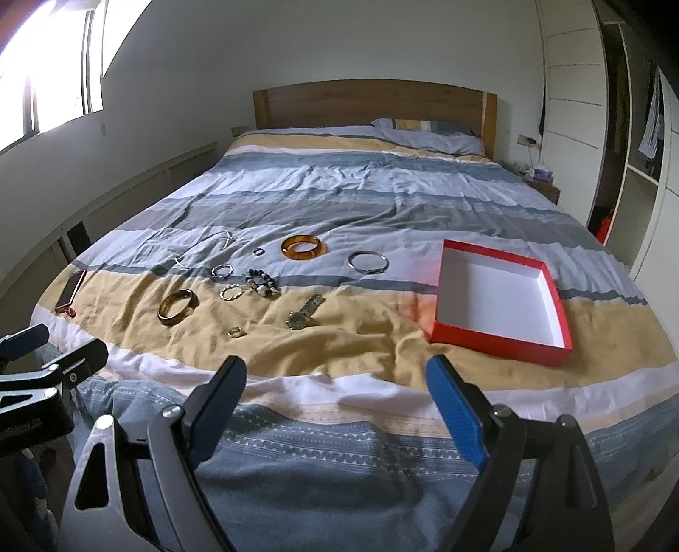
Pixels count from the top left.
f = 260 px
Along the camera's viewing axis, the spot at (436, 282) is 0.399 metres out.
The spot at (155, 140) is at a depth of 1.247 metres.
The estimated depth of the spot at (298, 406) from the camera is 0.225 metres.
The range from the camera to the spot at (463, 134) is 1.382 metres.
